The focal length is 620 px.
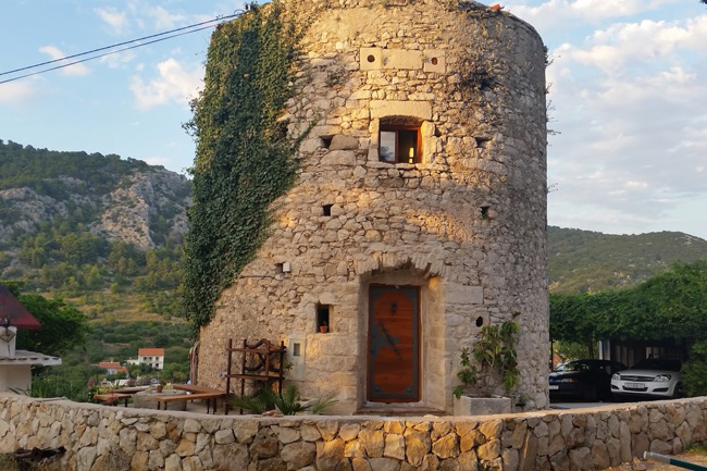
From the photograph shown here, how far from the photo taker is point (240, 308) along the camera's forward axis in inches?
396

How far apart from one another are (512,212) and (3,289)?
28.9 ft

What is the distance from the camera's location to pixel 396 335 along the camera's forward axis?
9.87 metres

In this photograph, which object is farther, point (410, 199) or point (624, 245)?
point (624, 245)

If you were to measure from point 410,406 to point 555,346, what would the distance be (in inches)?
1105

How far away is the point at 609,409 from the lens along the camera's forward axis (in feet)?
24.1

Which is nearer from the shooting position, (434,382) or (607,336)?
(434,382)

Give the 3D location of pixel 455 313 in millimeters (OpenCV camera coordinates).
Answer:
(1558, 1200, 9523)

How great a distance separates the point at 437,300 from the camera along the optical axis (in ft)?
31.6

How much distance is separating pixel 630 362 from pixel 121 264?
80.1 feet

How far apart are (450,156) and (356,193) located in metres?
1.65

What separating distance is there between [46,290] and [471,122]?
2528 centimetres

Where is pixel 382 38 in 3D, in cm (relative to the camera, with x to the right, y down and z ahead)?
(46, -314, 991)

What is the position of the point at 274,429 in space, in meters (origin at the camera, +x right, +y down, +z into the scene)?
(-0.79, 1.93, 6.19)

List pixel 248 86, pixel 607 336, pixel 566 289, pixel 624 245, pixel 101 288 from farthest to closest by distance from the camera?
pixel 624 245, pixel 566 289, pixel 101 288, pixel 607 336, pixel 248 86

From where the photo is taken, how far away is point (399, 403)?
9.68 metres

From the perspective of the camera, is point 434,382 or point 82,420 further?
point 434,382

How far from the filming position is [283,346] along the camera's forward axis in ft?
31.1

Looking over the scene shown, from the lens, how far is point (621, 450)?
23.6 ft

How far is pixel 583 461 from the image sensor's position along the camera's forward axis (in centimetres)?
683

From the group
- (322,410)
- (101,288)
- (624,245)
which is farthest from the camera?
(624,245)

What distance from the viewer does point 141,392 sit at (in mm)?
9422

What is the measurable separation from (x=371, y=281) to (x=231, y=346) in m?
2.44
